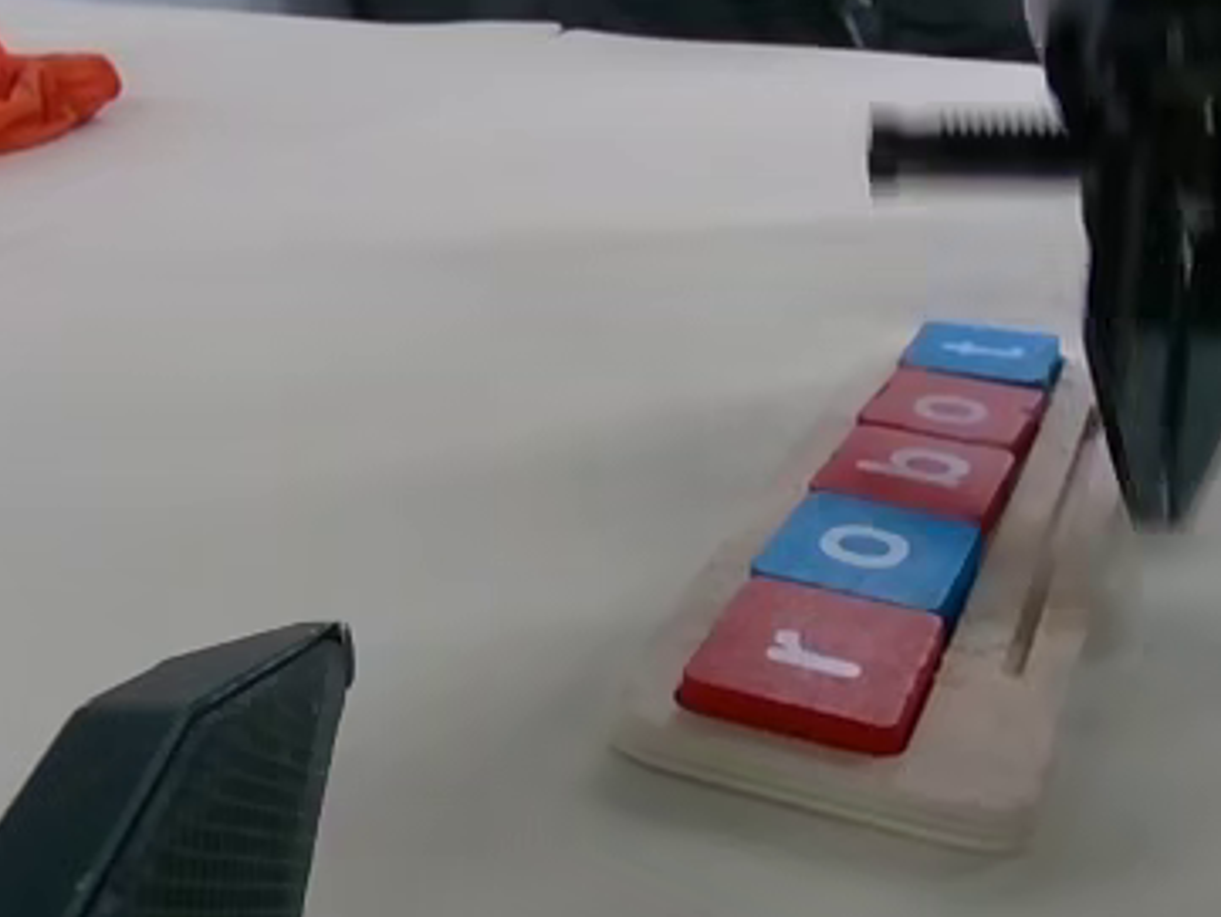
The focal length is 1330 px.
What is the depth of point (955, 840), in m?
0.176
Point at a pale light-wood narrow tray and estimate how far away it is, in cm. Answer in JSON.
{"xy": [962, 790], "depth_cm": 17.5}
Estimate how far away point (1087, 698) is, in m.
0.204
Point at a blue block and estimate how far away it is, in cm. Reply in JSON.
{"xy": [850, 546], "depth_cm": 21.3}
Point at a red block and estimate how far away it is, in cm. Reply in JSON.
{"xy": [813, 664], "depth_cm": 18.7}
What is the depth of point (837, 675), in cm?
18.4
